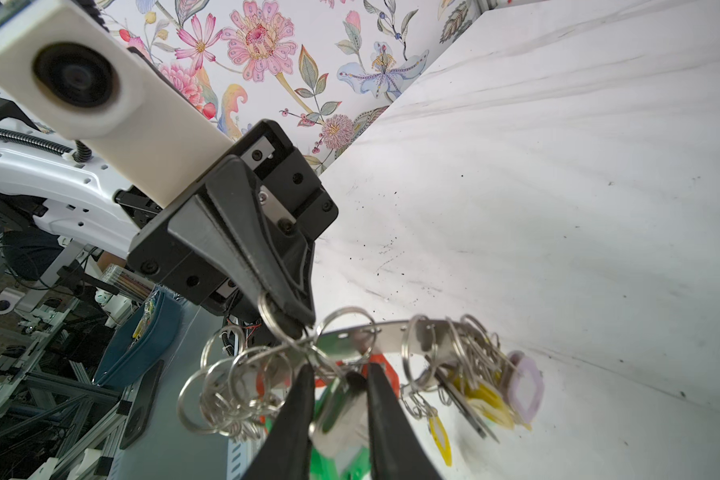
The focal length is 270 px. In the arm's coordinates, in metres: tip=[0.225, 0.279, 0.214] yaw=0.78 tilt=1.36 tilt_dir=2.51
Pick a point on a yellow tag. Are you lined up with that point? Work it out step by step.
Yellow tag: at (437, 440)
Spot straight below the gripper: (334, 380)
Error right in the picture ≈ -0.039 m, after correcting for the viewing angle (in raw pixels, the point is right of the landing spot)
Error up in the picture ≈ 0.022 m, after correcting for the viewing angle (in raw pixels, the point is below the landing spot)
Picture right, in the arm's axes = (cos(yaw), sin(yaw)) = (cos(0.78), sin(0.78)) = (0.711, 0.703)
Picture up, in the arm's axes = (-sin(yaw), cos(yaw)) = (-0.703, 0.711)
Move = error right × picture right + error up × picture up = -0.039 × (0.711, 0.703) + 0.022 × (-0.703, 0.711) = (-0.043, -0.012) m
New position = tip + move = (0.225, 0.279) + (-0.043, -0.012) = (0.182, 0.267) m
Length of the move = √((-0.043)² + (-0.012)²) = 0.045 m
Lined up (within 0.02 m)? 0.045 ≥ 0.02, so no
